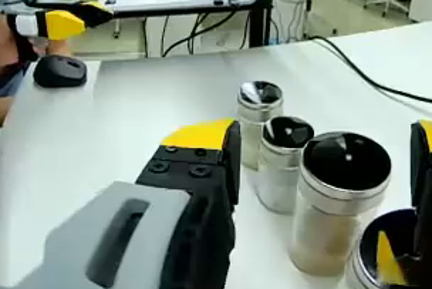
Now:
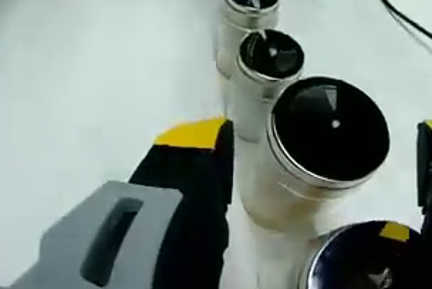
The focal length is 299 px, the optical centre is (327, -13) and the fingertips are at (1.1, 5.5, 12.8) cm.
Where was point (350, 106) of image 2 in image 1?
[357, 145]
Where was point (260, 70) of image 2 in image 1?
[282, 145]
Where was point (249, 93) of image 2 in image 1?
[277, 167]
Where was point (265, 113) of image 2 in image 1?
[295, 175]
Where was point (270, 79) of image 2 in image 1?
[292, 149]
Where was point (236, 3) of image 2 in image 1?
[248, 102]
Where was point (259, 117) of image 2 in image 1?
[290, 185]
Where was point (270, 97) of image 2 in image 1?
[295, 165]
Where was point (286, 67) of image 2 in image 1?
[301, 140]
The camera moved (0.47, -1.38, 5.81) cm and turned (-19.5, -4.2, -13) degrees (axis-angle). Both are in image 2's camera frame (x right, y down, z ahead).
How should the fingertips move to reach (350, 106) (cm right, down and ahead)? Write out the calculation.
Same point in image 1: (357, 145)
Lens distortion: too large to triangulate
Estimated depth: about 12.0 cm
Right of the camera: about 1.0 cm
Down from the camera: about 5.1 cm
From the fingertips = (right, down, depth) - fingertips = (1.0, 5.1, 12.0) - (1.1, 5.5, 12.8) = (-0.1, -0.4, -0.8) cm
Would closing now pinch that exact spot? yes
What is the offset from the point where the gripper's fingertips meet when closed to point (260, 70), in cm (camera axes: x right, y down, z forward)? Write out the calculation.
Same point in image 1: (282, 145)
Lens distortion: too large to triangulate
Estimated depth: about 17.2 cm
Right of the camera: about -4.0 cm
Down from the camera: about 5.0 cm
From the fingertips = (right, down, depth) - fingertips = (-4.0, 5.0, 17.2) - (1.1, 5.5, 12.8) = (-5.1, -0.5, 4.4) cm
Would closing now pinch that exact spot? no
